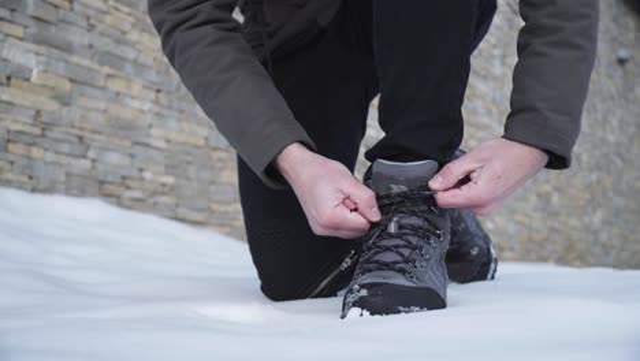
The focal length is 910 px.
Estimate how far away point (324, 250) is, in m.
1.37
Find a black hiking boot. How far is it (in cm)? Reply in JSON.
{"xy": [402, 245], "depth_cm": 105.5}
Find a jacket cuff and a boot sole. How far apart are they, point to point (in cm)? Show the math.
Jacket cuff: at (272, 152), depth ≈ 103.5 cm
Boot sole: at (393, 300), depth ≈ 99.2 cm
Offset in the image plane ≈ 21.1 cm
Depth offset = 103.5 − 99.2 = 4.3 cm
Straight-line distance = √(offset in the image plane² + depth offset²) = √(21.1² + 4.3²) = 21.5 cm
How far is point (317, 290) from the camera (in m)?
1.36
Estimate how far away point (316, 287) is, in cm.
136.4
